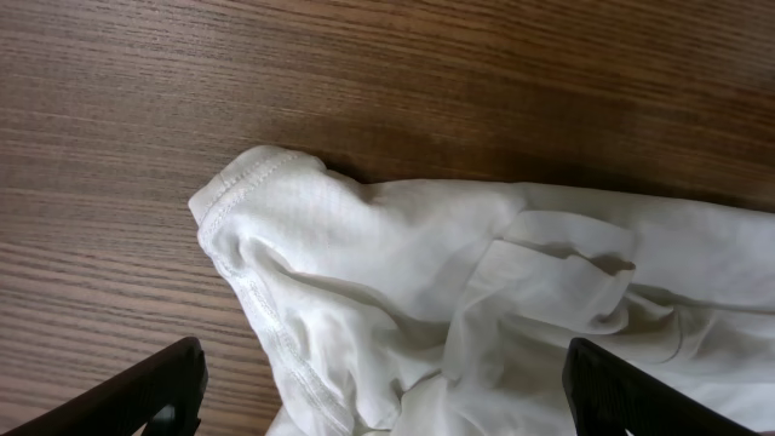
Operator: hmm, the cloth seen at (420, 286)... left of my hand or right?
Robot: right
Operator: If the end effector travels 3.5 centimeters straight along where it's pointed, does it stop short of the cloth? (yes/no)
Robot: yes
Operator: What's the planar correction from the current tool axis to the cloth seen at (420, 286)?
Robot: 1.6 centimeters right, 3.9 centimeters down
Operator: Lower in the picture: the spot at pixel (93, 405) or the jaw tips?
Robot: the spot at pixel (93, 405)
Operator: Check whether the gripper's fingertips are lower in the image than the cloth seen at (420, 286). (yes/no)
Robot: yes
